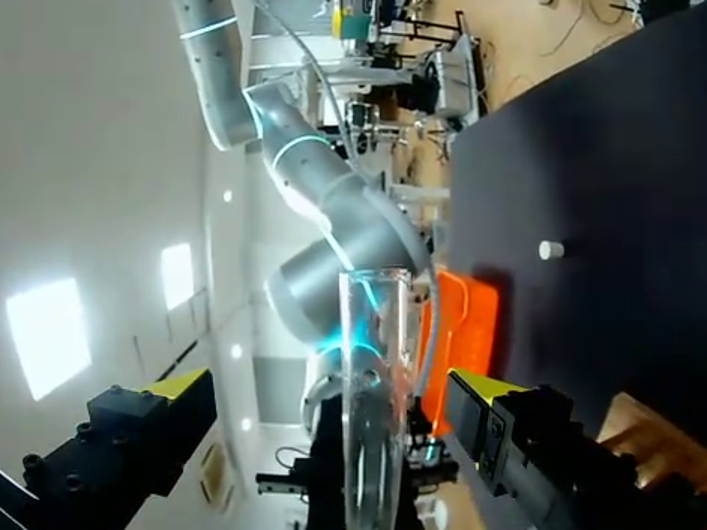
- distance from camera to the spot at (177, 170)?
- around 2.852 metres
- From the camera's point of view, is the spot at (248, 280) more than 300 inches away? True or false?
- false
